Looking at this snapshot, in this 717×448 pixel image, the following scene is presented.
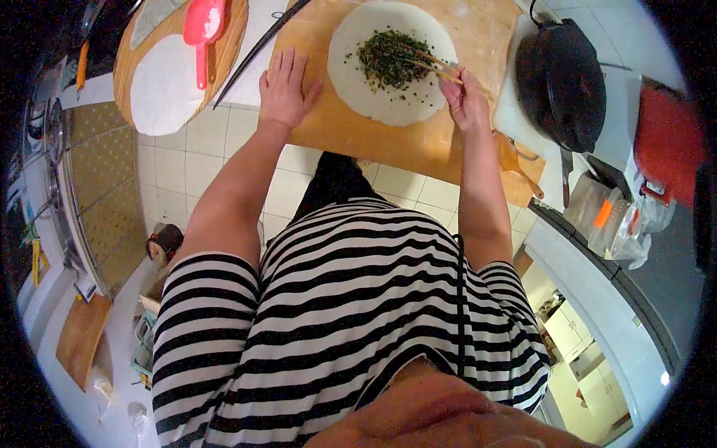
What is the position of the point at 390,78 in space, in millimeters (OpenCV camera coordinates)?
(58, -264, 376)

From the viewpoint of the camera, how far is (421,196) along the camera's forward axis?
141.0 centimetres

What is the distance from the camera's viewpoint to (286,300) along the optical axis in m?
0.161

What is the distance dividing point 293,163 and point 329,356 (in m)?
1.112

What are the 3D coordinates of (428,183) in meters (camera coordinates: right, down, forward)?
(0.426, -0.213, 1.365)

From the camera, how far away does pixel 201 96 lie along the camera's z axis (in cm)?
34.8

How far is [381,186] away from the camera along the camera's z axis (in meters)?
1.297

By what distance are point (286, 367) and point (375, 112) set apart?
43.1 centimetres

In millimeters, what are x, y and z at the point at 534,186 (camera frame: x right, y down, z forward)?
(513, -92, 529)

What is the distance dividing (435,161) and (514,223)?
59.40 inches

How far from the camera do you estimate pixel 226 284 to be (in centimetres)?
16.5

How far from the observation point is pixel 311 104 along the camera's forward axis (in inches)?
15.19

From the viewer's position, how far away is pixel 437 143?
457mm

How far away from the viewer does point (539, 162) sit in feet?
1.582

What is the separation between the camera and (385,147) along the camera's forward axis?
1.500ft
